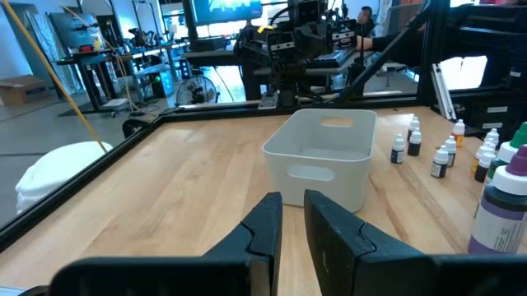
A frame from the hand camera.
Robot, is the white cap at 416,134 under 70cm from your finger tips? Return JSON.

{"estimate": true}

